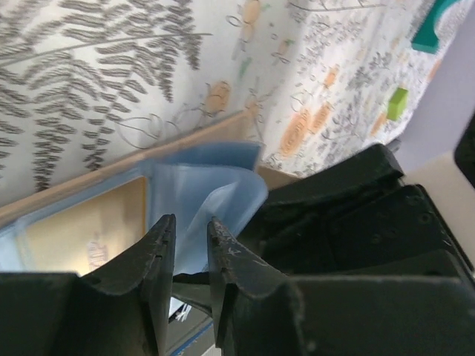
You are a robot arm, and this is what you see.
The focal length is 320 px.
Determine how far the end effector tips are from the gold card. 5.1cm
